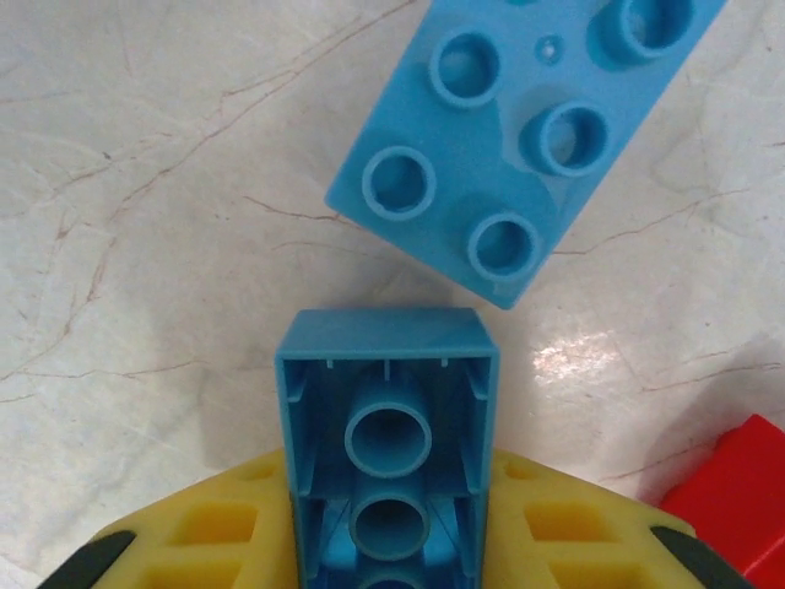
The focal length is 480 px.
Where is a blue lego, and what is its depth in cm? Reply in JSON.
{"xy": [513, 101], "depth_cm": 6.1}
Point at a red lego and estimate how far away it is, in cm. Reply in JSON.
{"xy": [731, 500], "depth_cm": 8.6}
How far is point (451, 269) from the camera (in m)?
0.068
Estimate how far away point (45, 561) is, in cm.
10.6
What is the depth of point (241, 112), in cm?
8.0
